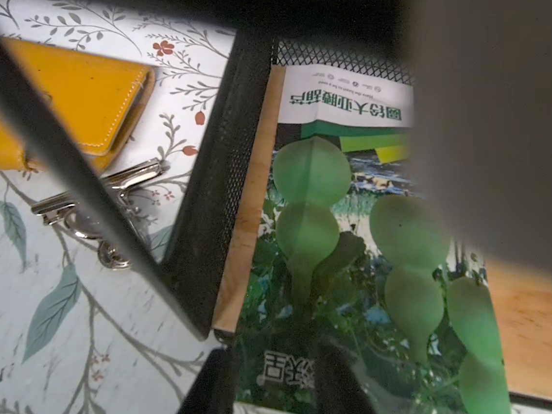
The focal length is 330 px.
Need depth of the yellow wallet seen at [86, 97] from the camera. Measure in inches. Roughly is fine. about 7 in
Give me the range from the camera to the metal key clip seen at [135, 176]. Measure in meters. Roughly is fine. about 0.18 m
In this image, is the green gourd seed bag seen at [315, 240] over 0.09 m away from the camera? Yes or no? yes
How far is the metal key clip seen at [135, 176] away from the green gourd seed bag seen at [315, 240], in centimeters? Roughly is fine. about 11 cm
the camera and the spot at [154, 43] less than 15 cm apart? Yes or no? no
